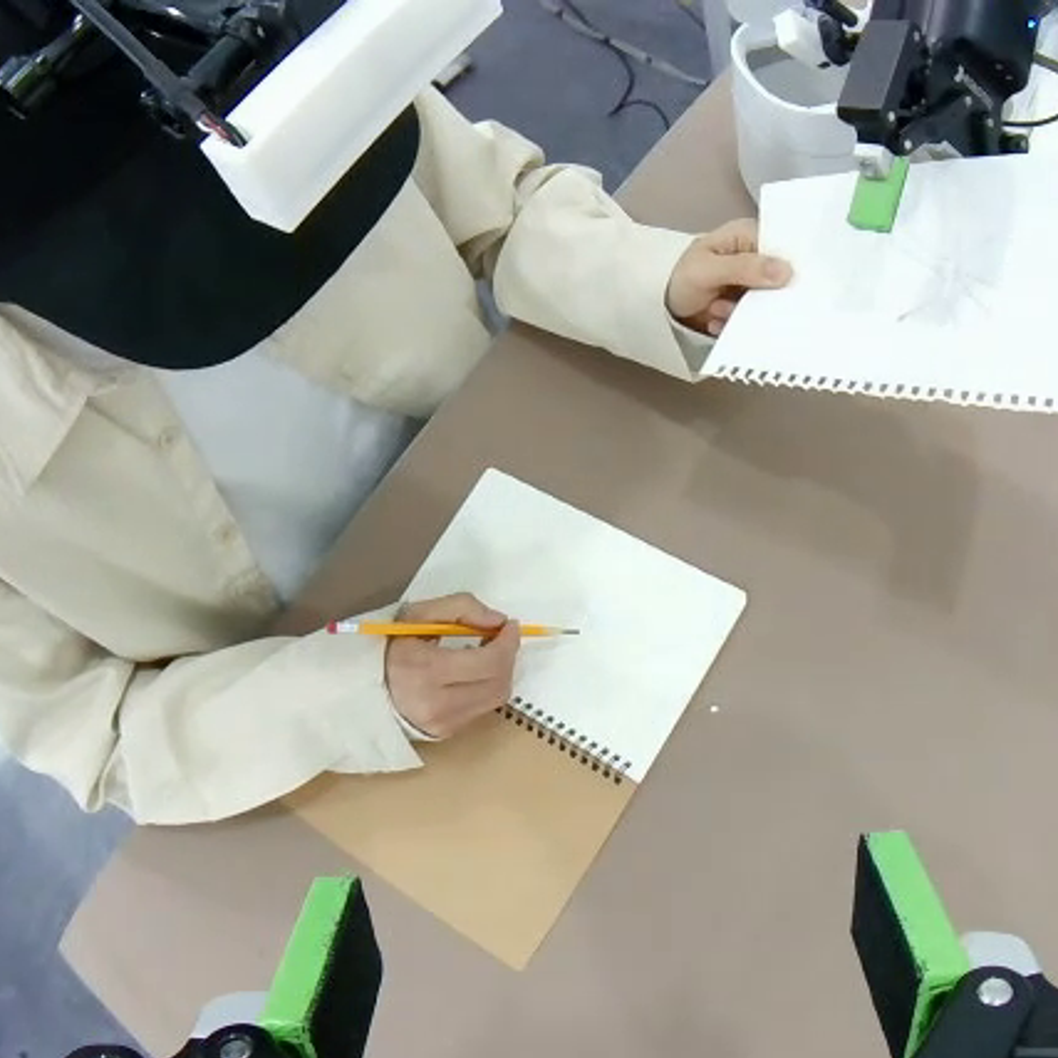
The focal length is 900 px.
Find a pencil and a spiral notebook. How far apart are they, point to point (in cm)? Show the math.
Pencil: at (402, 630), depth ≈ 52.7 cm
Spiral notebook: at (491, 831), depth ≈ 56.3 cm
Gap across the image ≈ 13.9 cm
Depth gap = 56.3 - 52.7 = 3.6 cm
Distance = √(gap across the image² + depth gap²) = √(13.9² + 3.6²) = 14.4 cm
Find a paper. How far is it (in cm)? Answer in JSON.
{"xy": [965, 308], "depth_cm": 38.0}
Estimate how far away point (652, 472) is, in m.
0.613
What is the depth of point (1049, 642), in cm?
52.0
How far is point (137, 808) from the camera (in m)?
0.563
